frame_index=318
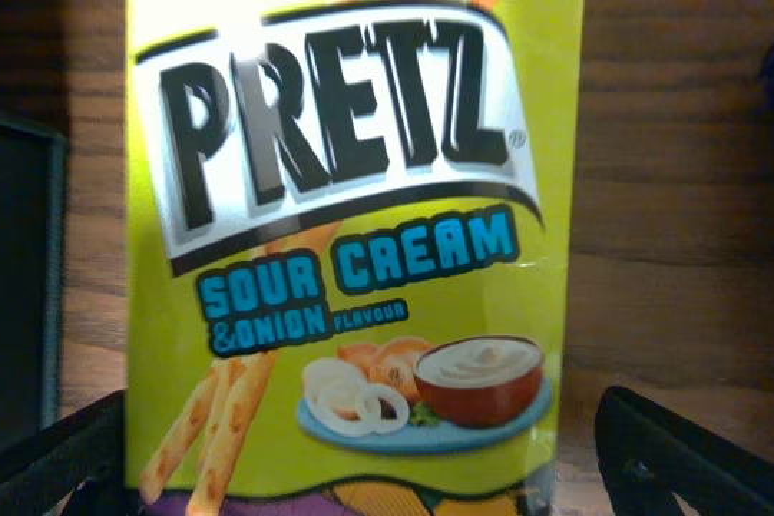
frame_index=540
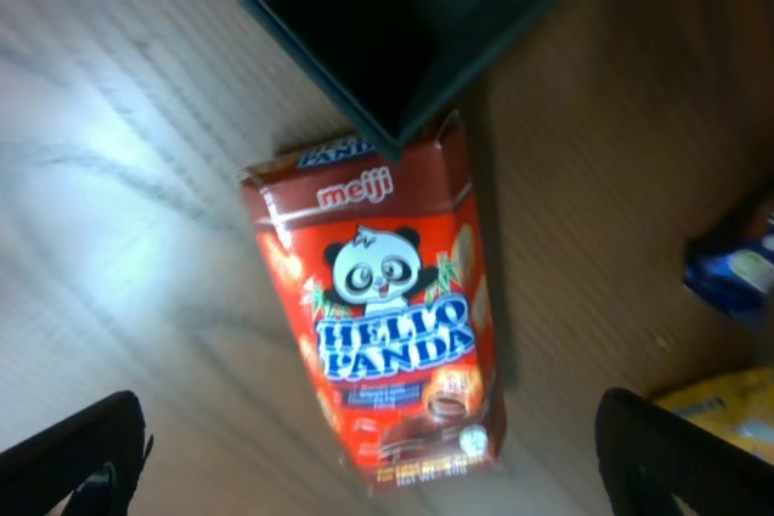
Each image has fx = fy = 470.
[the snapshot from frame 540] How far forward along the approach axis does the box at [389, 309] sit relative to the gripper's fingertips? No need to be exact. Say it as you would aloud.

three inches

